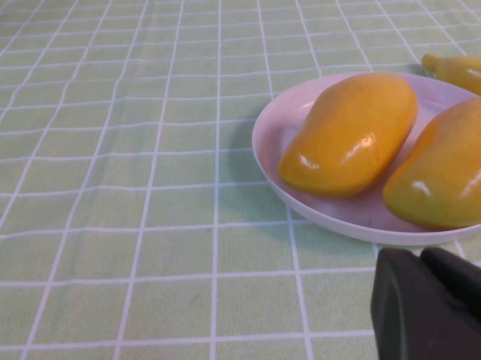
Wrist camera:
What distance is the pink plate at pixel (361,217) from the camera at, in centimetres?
around 29.2 cm
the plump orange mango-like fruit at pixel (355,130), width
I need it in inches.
around 2.5 in
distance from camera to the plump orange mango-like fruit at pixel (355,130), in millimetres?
around 279 mm
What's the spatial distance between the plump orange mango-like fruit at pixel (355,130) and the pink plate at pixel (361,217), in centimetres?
around 5.6 cm
